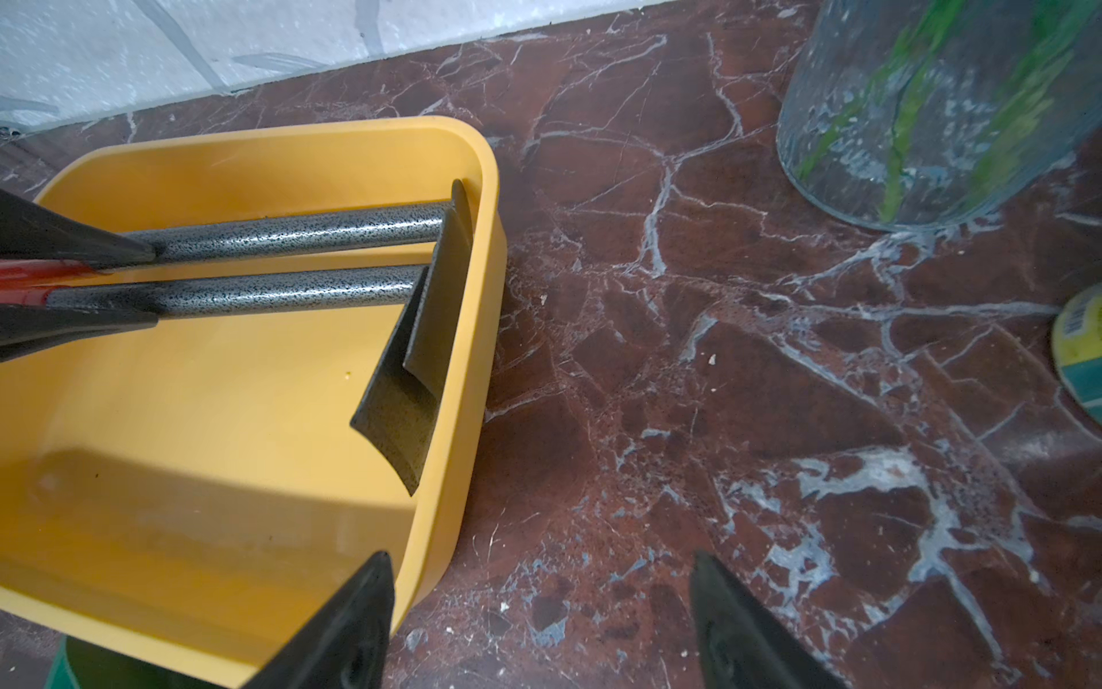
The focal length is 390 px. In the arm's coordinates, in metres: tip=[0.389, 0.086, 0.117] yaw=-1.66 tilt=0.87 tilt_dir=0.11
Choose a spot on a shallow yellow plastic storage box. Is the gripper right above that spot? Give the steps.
Shallow yellow plastic storage box: at (201, 498)
Where the gripper would land: (590, 542)
Offset right in the image ~ -0.247 m
Offset up in the image ~ 0.020 m
Image right, in the arm's axes = (cos(yaw), sin(yaw)) = (cos(-1.66), sin(-1.66)) = (-0.089, -0.996)
Image up, in the arm's axes = (-sin(yaw), cos(yaw)) = (0.996, -0.089)
Move = offset right * image right + offset up * image up = -0.247 * (-0.089, -0.996) + 0.020 * (0.996, -0.089) = (0.042, 0.244) m
Target = tip + move = (0.389, 0.086) + (0.042, 0.244) = (0.431, 0.330) m
Distance to move = sqrt(0.042**2 + 0.244**2) = 0.248 m
Lined up (within 0.02 m)? 0.248 >= 0.02, so no
